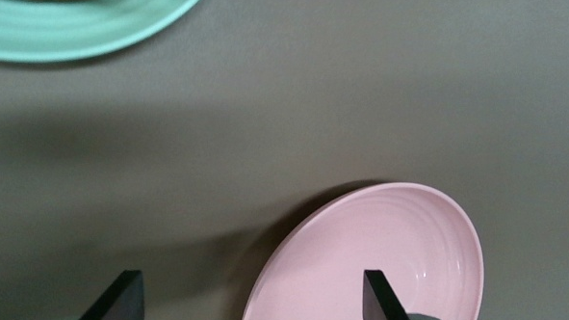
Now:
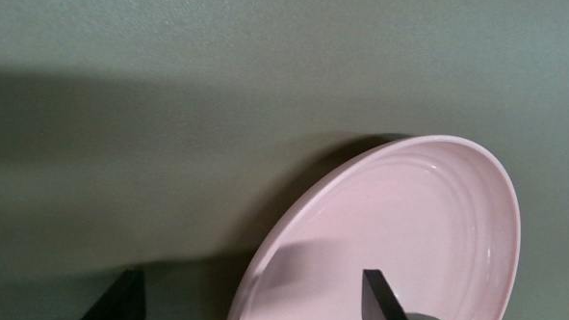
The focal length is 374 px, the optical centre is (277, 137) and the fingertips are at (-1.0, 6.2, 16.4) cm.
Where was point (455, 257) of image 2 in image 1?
[432, 270]
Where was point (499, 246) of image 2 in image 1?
[467, 265]
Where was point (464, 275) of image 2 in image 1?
[442, 283]
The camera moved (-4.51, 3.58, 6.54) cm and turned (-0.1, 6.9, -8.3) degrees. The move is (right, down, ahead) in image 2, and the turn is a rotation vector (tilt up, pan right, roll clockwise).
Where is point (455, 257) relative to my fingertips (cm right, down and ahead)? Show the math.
In image 1: (432, 270)
Lens distortion: small
With the camera's turn undone = (432, 270) rotated by (0.1, -6.9, 8.3) degrees = (362, 281)
Shift in x = 362 - 455 = -93 px
Pixels from centre = 362 - 277 = 85 px
Depth = (focal length * move right - pixels from centre * move ahead) / shift = (374 * (-4.51) - 85 * 6.54) / (-93) = (-1686.74 - 555.9) / (-93) = -2242.64 / (-93) = 24.1 cm
Right of the camera ~ 11.6 cm
Down from the camera ~ 7.9 cm
From the fingertips = (right, down, depth) - fingertips = (11.6, 7.9, 24.1) - (-1.0, 6.2, 16.4) = (12.6, 1.7, 7.7) cm
Would closing now pinch that exact spot? no
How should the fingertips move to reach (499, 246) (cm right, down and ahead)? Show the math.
In image 1: (467, 265)
Lens distortion: small
With the camera's turn undone = (467, 265) rotated by (0.1, -6.9, 8.3) degrees = (394, 280)
Shift in x = 394 - 499 = -105 px
Pixels from centre = 394 - 277 = 117 px
Depth = (focal length * move right - pixels from centre * move ahead) / shift = (374 * (-4.51) - 117 * 6.54) / (-105) = (-1686.74 - 765.18) / (-105) = -2451.92 / (-105) = 23.4 cm
Right of the camera = (x - centre x) * depth / focal length = (499 - 277) * 23.4 / 374 = 13.9 cm
Down from the camera = (y - centre y) * depth / focal length = (246 - 137) * 23.4 / 374 = 6.8 cm
From the fingertips = (right, down, depth) - fingertips = (13.9, 6.8, 23.4) - (-1.0, 6.2, 16.4) = (14.9, 0.6, 7.0) cm
Would closing now pinch that exact spot? no
